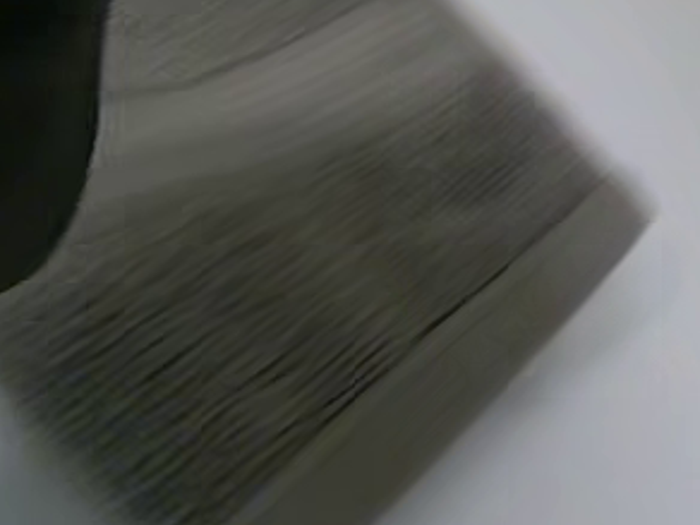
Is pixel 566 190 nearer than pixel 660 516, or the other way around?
pixel 660 516

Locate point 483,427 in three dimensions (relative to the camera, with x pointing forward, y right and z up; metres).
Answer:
(0.246, 0.035, -0.043)

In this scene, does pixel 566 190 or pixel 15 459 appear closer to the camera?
pixel 15 459

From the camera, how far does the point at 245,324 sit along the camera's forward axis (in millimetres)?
229

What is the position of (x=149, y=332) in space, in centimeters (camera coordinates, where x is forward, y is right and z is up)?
(21.6, -4.2, -1.5)

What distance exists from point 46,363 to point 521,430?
12.0 cm

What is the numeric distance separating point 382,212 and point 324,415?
0.072 metres

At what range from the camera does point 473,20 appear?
1.188ft

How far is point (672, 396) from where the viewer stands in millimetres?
293

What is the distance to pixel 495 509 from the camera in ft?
0.766

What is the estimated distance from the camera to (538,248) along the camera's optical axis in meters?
0.301

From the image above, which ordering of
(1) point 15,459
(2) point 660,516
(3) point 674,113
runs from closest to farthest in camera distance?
(1) point 15,459, (2) point 660,516, (3) point 674,113

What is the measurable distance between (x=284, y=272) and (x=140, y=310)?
1.56 inches

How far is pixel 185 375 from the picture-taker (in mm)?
214

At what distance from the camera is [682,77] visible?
43.4 cm

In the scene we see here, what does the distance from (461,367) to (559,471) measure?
3.8 centimetres

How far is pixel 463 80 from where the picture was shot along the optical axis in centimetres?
33.5

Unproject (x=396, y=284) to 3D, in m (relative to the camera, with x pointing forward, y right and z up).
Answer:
(0.261, 0.013, -0.006)

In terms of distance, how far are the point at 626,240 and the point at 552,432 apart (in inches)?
3.88

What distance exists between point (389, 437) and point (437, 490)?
17mm

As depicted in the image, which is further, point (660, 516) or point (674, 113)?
point (674, 113)

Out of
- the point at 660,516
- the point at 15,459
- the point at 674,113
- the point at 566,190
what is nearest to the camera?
the point at 15,459

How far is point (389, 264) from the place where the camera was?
0.864 ft
